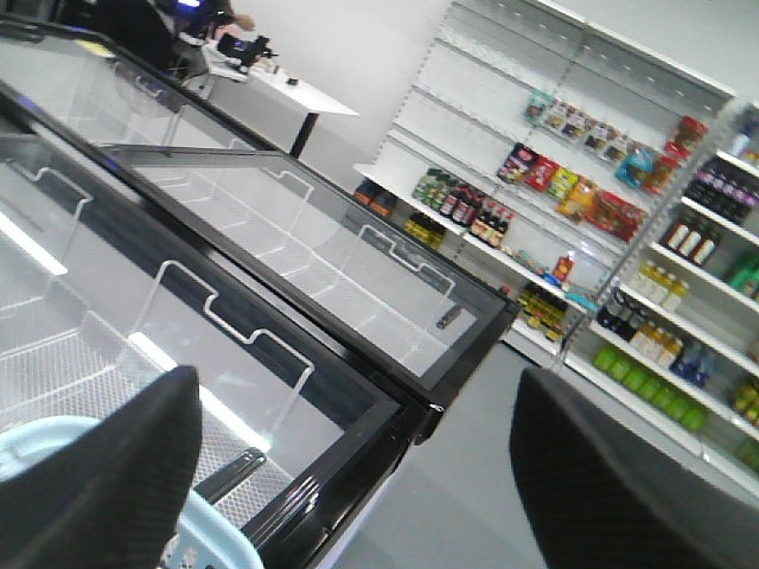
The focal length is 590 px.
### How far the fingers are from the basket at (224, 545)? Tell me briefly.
roughly 32.3 centimeters

